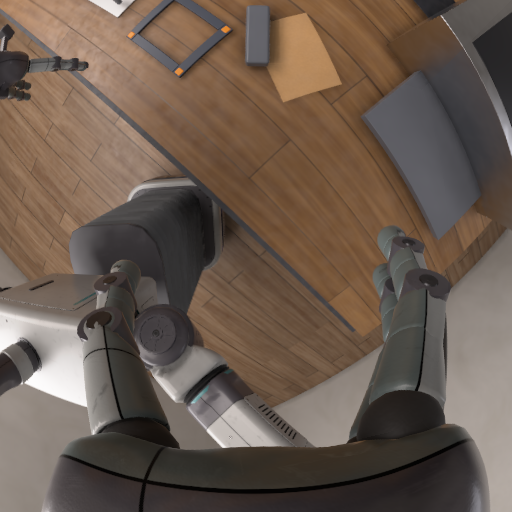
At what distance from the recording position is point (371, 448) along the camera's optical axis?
28 mm

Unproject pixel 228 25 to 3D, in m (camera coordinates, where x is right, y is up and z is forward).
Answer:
(-0.067, 0.558, 0.408)

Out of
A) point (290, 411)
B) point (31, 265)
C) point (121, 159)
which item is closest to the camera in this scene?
point (121, 159)

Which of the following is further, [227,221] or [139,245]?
[227,221]

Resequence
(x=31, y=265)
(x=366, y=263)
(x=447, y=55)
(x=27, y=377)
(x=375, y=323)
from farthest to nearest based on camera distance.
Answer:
(x=31, y=265) > (x=375, y=323) > (x=366, y=263) > (x=447, y=55) > (x=27, y=377)

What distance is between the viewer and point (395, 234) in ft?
0.352

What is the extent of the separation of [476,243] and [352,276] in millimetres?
1722

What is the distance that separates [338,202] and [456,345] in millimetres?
1670

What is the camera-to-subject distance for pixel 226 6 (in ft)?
1.245

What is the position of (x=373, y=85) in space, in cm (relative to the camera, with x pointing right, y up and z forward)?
(30.0, 43.6, 47.2)

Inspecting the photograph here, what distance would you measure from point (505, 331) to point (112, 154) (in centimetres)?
283.8

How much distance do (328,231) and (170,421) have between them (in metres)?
2.245

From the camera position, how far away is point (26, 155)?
1.118 metres

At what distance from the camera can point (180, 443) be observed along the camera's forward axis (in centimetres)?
172.9

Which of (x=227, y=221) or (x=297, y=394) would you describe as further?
(x=297, y=394)

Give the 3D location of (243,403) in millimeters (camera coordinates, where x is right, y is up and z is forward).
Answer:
(-16, -189, 276)

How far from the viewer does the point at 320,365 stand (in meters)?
1.976

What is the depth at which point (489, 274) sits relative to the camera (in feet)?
4.536

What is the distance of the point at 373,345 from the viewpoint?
189.3 centimetres

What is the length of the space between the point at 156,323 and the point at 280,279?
1284 mm

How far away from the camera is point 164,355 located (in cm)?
30.3

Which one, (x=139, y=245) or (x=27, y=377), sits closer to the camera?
(x=27, y=377)

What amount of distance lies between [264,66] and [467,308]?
6.899 feet
